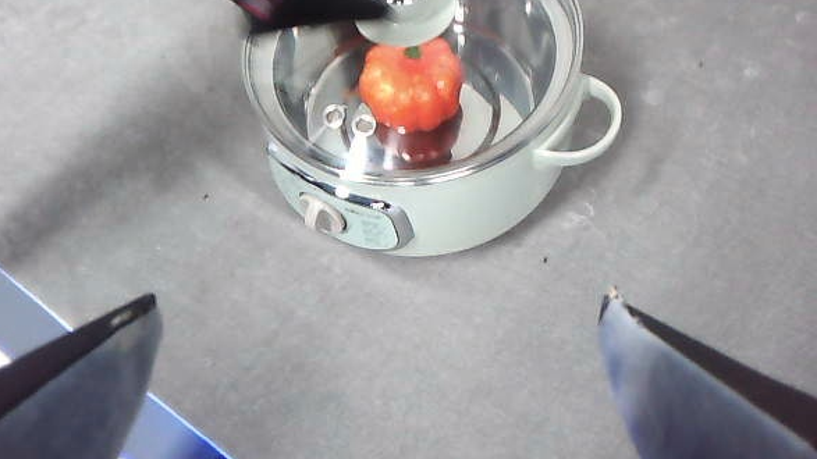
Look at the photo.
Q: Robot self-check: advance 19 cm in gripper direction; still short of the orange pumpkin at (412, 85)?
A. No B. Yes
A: B. Yes
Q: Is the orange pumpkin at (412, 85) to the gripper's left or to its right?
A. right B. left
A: A. right
